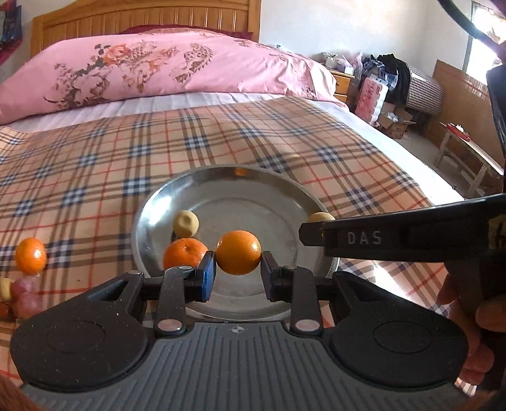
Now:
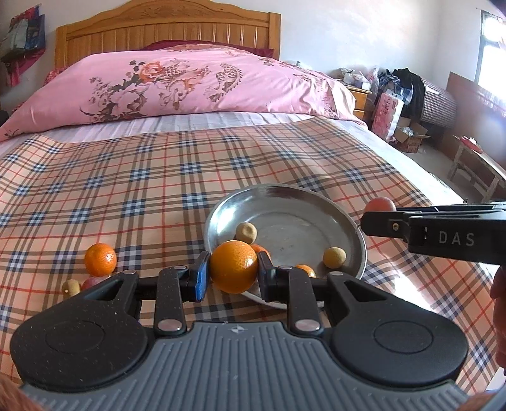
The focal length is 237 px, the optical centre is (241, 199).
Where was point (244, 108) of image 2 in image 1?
[213, 88]
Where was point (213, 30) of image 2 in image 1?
[191, 14]
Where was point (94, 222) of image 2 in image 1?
[35, 214]
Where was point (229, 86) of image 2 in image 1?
[197, 66]
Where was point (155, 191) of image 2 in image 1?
[98, 177]
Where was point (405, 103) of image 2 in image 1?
[389, 88]
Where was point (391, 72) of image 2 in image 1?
[376, 57]
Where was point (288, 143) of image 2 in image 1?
[254, 121]
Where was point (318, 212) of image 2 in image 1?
[281, 197]
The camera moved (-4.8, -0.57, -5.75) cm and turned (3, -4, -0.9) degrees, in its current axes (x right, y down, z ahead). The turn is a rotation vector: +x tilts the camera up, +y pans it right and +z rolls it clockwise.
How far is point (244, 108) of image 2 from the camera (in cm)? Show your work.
Match in image 1: (213, 88)
Lens distortion: too large to triangulate
Estimated depth ≈ 81.1 cm
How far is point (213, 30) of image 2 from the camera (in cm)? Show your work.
Match in image 1: (191, 14)
Lens distortion: too large to triangulate
Estimated depth ≈ 154.4 cm
